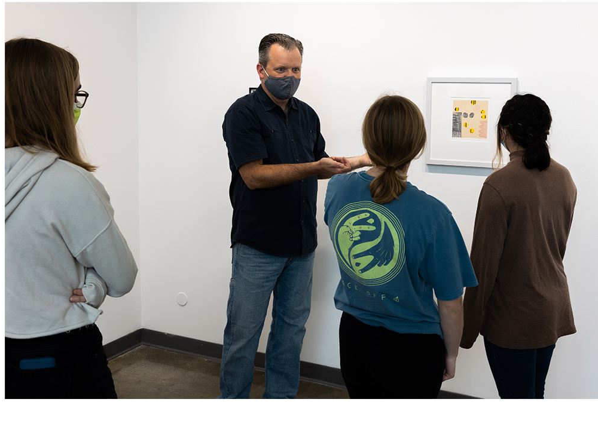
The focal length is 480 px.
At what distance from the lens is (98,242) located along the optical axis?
1.35m

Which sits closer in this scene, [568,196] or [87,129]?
[568,196]

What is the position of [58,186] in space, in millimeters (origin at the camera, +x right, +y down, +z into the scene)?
(-633, -100, 1288)

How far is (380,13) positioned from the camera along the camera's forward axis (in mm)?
2580

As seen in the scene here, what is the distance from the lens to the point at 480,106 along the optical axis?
7.88ft

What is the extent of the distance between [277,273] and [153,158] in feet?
5.01

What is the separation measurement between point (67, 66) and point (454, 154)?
1.85 m

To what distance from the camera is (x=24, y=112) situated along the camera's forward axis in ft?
4.31

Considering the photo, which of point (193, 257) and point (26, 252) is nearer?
point (26, 252)

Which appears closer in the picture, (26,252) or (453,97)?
(26,252)

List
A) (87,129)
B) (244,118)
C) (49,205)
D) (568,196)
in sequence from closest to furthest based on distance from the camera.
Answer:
(49,205)
(568,196)
(244,118)
(87,129)

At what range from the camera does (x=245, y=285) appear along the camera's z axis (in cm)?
231

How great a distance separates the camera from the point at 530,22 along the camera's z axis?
7.47 feet

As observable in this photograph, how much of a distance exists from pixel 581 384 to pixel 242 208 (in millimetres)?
1876

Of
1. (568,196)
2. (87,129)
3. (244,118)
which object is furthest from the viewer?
(87,129)

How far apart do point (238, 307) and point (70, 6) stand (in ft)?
6.69

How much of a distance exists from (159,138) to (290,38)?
1.44 m

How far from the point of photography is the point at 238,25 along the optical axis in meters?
2.97

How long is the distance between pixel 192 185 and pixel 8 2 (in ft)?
4.59

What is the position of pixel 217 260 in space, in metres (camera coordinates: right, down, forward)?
(-0.54, 0.24, 3.25)

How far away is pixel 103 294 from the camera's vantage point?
144cm

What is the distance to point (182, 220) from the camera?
3.34m

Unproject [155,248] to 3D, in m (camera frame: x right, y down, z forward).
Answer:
(-1.02, 0.17, 3.47)
